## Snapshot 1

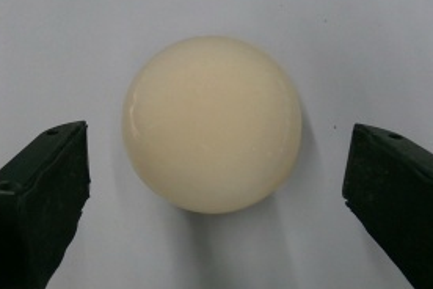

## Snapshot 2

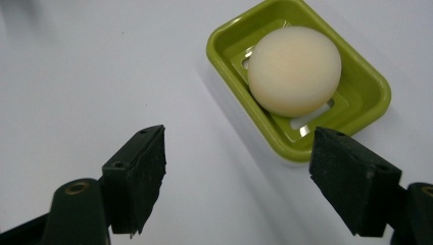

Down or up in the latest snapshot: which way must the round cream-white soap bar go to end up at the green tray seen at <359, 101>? down
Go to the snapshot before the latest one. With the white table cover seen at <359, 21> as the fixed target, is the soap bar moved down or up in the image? up
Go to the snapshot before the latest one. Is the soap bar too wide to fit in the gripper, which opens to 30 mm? Yes
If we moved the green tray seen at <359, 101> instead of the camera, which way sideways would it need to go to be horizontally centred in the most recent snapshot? left
